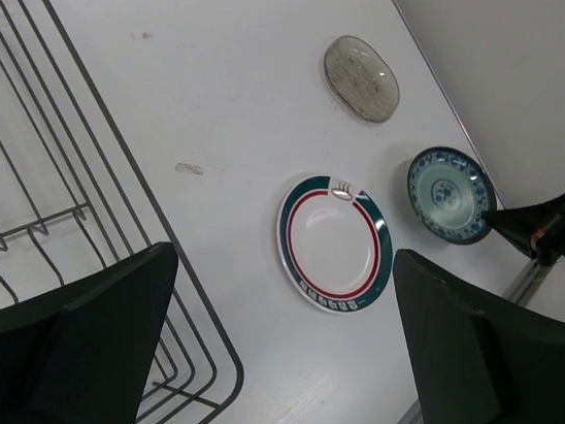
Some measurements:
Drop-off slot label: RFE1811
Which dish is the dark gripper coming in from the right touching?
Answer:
The blue-patterned dish
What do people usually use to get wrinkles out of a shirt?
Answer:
An iron
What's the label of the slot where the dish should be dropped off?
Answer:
The drop-off slot is labelled RFE1811.
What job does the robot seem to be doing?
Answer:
It seems to be picking up dishes, probably to put them in the wire rack.
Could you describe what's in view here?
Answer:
A dark wire rack stands on the left of a pale surface, with a few round dishes lying to its right. One is white with a dark green rim, one is a plain greyish dish, and one is a pale blue-green dish with a blue pattern. Dark gripper parts show at the bottom corners, and another dark gripper reaches in from the right.
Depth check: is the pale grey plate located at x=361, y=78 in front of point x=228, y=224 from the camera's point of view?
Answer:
no
